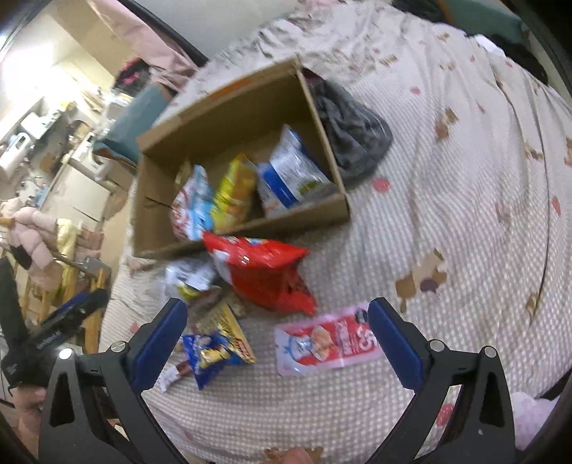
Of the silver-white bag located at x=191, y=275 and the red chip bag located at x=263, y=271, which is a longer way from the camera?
the silver-white bag
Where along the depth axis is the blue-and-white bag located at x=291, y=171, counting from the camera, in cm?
24.4 centimetres
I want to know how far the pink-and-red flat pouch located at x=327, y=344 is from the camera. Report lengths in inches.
7.7 inches
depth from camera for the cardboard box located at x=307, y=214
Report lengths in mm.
201 millimetres
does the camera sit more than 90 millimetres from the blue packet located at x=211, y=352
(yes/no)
yes
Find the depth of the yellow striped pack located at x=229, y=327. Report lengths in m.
0.222 metres
